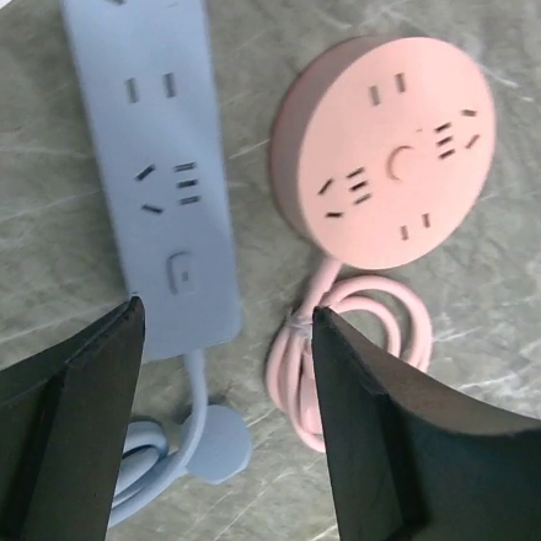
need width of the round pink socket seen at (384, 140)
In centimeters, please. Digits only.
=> 10.4
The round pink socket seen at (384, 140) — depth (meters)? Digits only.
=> 0.200
